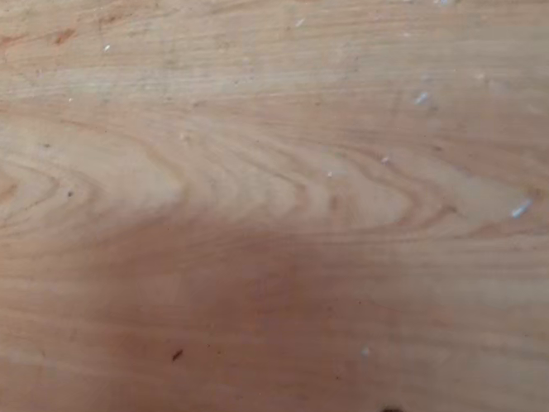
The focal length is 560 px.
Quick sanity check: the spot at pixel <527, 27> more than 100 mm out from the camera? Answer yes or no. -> Yes.
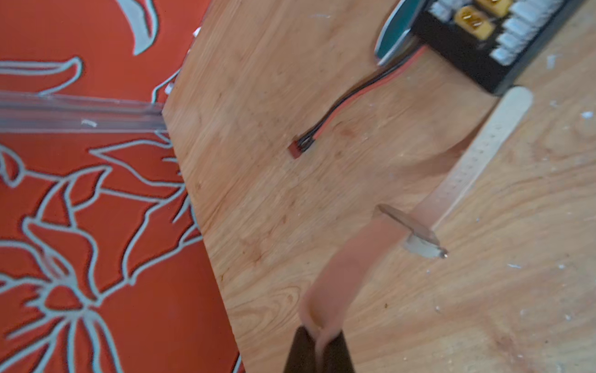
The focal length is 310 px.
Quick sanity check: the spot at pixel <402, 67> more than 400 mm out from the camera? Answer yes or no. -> No.
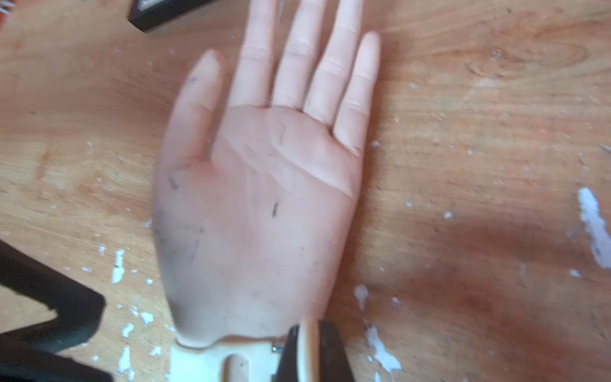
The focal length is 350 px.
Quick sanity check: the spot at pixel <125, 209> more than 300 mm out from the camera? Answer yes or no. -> No.
